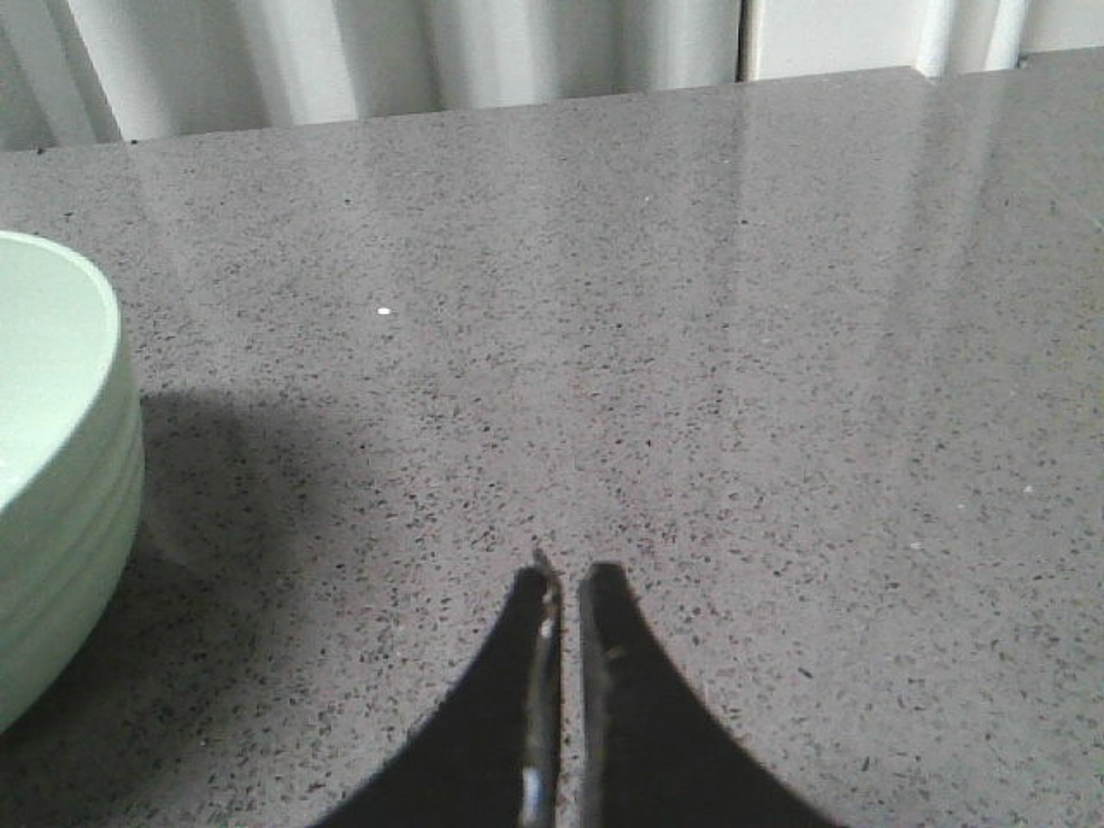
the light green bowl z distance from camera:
19.5 cm.
